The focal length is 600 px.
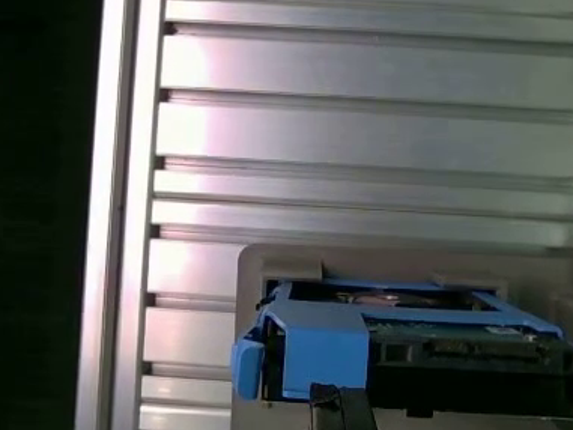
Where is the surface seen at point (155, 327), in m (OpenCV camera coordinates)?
(-0.075, 0.064, 0.351)

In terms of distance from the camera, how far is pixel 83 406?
35.2 centimetres

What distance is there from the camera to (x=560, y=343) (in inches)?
7.57

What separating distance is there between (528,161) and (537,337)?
168 mm

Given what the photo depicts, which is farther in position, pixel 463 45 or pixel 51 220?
pixel 51 220

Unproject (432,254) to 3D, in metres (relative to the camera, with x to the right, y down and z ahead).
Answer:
(0.084, 0.023, 0.341)

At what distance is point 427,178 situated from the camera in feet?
1.118

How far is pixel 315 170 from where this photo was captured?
0.344 metres

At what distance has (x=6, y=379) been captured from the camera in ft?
3.797

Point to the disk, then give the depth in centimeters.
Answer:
(454, 354), 19.0 centimeters

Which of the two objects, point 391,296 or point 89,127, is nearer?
point 391,296

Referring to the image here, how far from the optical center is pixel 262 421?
339 millimetres

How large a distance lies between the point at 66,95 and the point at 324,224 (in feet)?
3.064

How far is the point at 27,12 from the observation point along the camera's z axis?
3.736 feet

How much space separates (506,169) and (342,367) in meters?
0.201

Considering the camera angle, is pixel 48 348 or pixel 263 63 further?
pixel 48 348

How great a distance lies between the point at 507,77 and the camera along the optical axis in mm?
336

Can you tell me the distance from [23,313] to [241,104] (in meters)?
0.968
